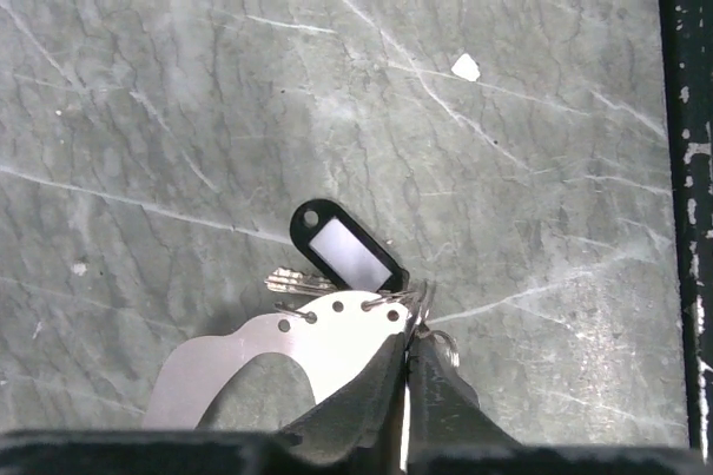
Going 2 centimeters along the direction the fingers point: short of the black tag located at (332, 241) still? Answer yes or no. yes
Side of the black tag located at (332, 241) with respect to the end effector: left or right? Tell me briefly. My answer: left.
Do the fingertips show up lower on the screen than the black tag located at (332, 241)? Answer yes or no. Yes.
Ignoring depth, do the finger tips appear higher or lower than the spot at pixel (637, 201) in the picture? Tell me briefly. The finger tips are lower in the picture.
